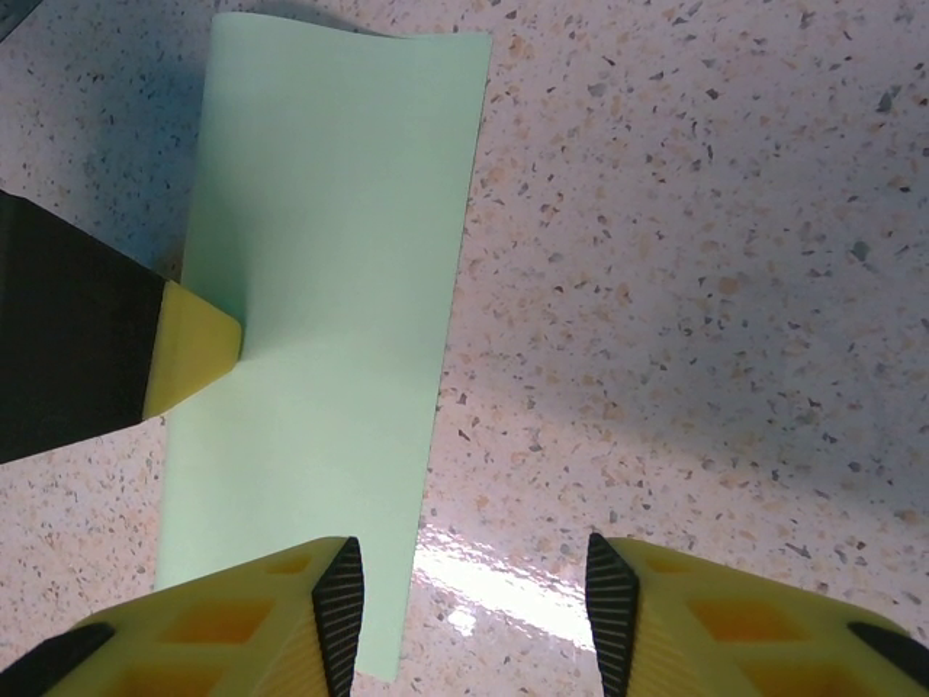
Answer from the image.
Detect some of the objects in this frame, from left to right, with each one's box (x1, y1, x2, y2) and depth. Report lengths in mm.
black and yellow object: [0, 192, 241, 463]; 129 mm
light green paper: [157, 13, 491, 680]; 174 mm

